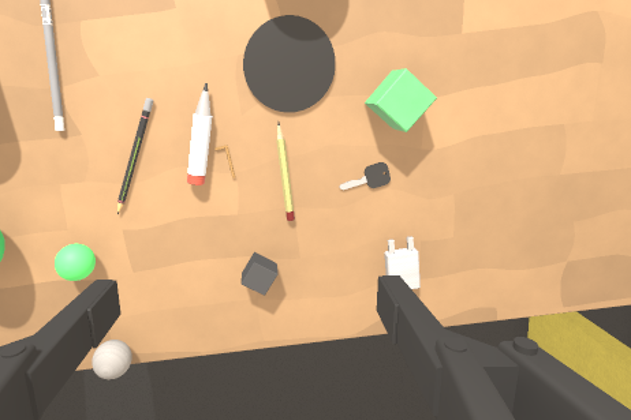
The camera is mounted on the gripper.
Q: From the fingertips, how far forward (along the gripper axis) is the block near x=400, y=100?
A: around 26.9 centimetres
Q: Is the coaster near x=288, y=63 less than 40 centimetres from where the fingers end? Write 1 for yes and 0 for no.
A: 1
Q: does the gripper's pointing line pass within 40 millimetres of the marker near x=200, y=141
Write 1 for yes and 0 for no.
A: 0
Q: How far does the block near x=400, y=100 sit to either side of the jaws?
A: 12.8 centimetres to the right
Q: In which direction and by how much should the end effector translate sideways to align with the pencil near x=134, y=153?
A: 13.8 centimetres to the left
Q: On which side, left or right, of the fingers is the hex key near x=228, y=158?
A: left
